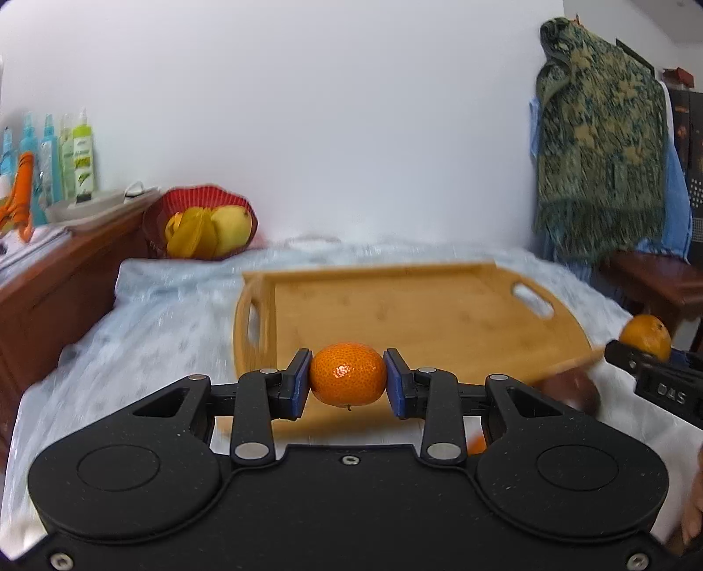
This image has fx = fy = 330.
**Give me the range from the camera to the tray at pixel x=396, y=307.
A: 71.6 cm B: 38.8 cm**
B: 38.8 cm

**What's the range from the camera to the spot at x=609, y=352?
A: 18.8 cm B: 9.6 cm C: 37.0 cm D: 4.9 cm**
A: 18.8 cm

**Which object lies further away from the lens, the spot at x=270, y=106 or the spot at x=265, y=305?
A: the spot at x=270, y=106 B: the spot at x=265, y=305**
A: the spot at x=270, y=106

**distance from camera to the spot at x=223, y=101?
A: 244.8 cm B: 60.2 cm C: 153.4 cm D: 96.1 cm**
B: 60.2 cm

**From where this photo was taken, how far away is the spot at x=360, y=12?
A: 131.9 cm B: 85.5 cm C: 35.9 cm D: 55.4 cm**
D: 55.4 cm

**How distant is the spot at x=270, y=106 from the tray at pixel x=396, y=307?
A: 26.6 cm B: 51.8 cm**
B: 51.8 cm

